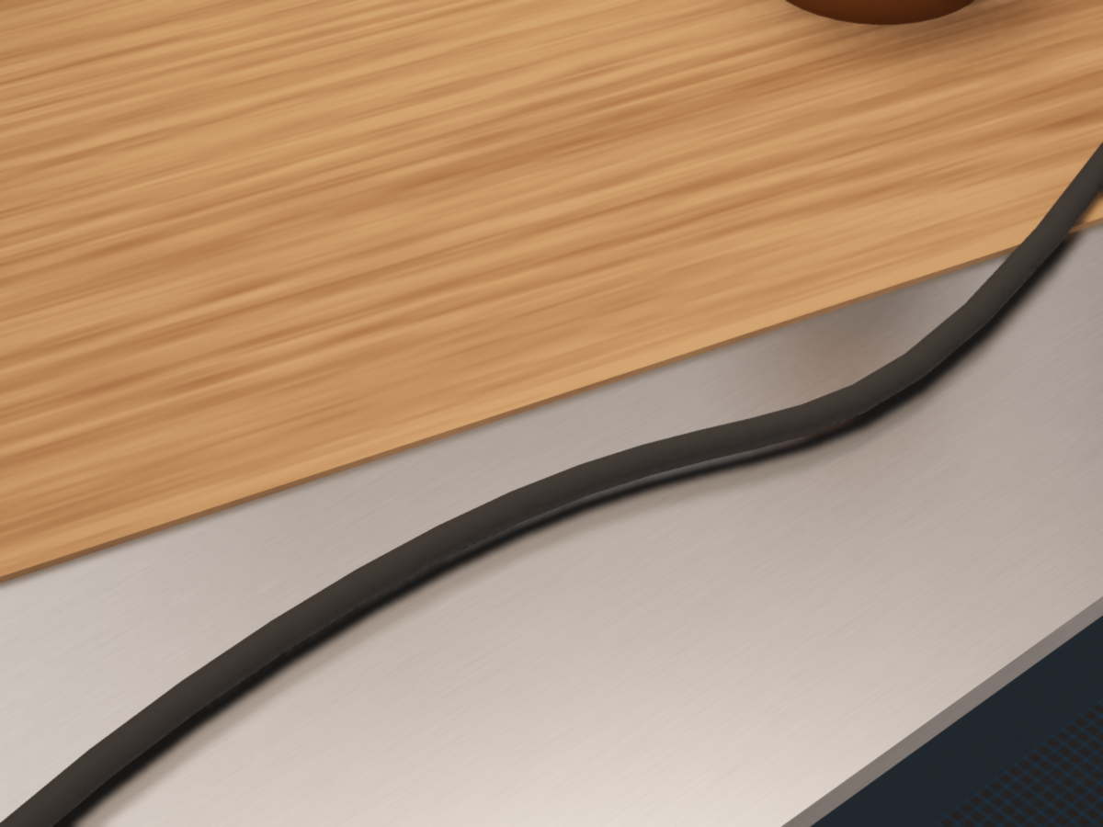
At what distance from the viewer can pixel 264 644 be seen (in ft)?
1.401

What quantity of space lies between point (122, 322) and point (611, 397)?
0.102 m

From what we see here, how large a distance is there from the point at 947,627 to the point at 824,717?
0.104 ft

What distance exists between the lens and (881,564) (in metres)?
0.451

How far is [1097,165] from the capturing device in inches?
21.08

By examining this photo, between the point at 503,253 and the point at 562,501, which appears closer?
the point at 562,501

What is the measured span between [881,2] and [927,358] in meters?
0.135

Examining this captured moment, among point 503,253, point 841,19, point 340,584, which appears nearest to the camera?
point 340,584

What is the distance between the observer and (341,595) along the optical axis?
436mm

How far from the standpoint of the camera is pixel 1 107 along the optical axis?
570 millimetres

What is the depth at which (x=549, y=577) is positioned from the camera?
0.449m

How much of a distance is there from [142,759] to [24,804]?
2.4cm

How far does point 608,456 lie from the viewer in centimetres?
46.4

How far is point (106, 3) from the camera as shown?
605 mm

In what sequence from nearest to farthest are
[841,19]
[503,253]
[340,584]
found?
[340,584], [503,253], [841,19]

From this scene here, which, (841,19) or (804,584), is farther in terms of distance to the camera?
(841,19)

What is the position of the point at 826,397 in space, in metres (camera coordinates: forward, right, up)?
(0.476, 0.053, 0.003)

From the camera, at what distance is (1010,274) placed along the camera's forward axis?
19.92 inches

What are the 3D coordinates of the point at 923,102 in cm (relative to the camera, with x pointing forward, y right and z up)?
(56.7, 8.5, 7.1)

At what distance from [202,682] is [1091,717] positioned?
1.120m

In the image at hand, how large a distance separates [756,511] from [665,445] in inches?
0.83

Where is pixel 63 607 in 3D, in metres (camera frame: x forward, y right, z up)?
(0.444, -0.087, -0.035)

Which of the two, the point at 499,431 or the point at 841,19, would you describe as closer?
the point at 499,431
